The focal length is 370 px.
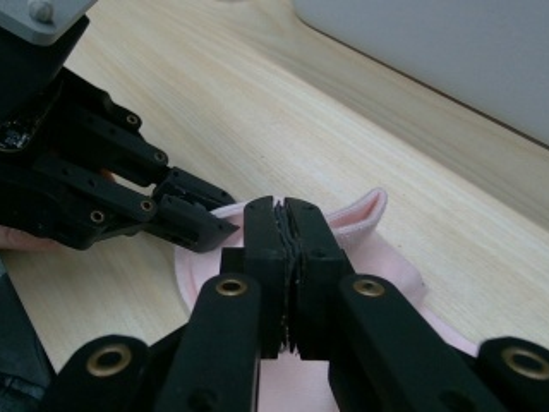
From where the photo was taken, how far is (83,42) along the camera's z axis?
11.65 inches

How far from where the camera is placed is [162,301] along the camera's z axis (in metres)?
0.183

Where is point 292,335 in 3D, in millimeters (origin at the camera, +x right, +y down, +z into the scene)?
(4, 28, 82)

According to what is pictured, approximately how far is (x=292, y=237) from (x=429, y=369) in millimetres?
42

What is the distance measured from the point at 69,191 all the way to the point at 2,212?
2.3 centimetres

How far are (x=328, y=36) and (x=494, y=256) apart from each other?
17.8 centimetres

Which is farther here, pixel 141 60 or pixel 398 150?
pixel 141 60

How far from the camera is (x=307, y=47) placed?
263 mm

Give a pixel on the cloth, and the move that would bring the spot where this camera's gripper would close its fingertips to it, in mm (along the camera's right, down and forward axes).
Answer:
[368,213], offset (44, -3, 71)

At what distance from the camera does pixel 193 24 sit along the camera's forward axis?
0.952ft

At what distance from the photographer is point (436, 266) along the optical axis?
180mm

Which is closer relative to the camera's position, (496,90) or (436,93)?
(496,90)

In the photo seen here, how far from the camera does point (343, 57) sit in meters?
0.254

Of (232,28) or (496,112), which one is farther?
(232,28)

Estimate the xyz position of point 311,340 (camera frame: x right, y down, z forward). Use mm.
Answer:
(8, 28, 79)

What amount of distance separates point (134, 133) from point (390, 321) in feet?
0.485

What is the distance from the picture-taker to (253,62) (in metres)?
0.261

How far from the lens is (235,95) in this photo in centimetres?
24.8
